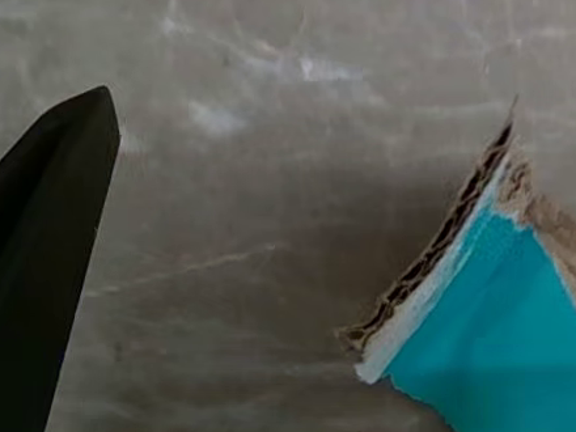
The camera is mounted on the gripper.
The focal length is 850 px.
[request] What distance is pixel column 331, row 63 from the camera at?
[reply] Its depth is about 0.165 m.
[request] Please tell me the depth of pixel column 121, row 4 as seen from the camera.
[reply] Estimated at 0.167 m.
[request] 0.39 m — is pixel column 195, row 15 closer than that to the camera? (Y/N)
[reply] Y
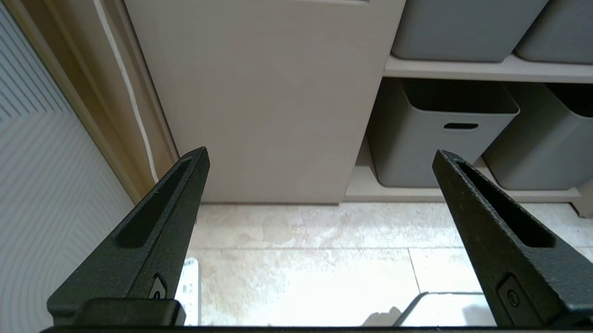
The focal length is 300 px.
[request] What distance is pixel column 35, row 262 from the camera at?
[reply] Its depth is about 0.396 m.
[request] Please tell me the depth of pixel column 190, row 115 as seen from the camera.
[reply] Estimated at 0.590 m.
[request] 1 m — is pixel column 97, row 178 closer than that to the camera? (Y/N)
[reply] Y
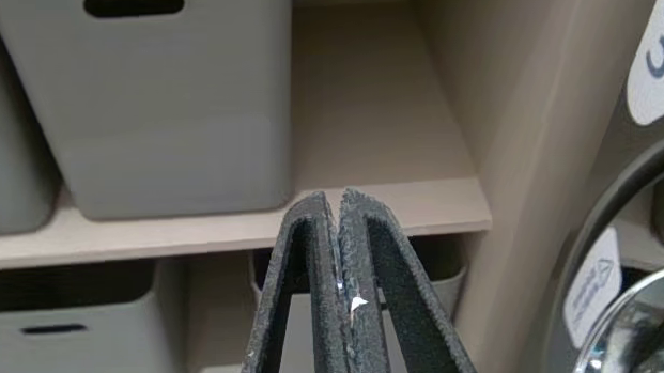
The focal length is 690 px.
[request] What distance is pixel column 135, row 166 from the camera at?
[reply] Its depth is about 0.667 m.
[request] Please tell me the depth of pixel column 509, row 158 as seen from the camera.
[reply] Estimated at 0.675 m.
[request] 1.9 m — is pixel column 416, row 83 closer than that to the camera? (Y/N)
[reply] Y
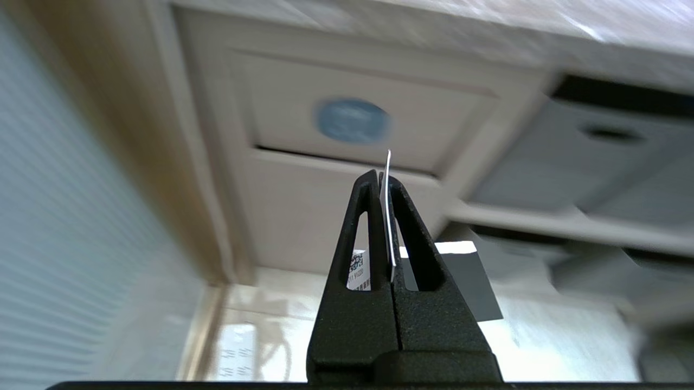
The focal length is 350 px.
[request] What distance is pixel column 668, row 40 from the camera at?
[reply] Its depth is about 0.298 m.
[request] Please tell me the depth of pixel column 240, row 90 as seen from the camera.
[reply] Estimated at 0.424 m.
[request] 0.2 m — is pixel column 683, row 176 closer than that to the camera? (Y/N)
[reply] N
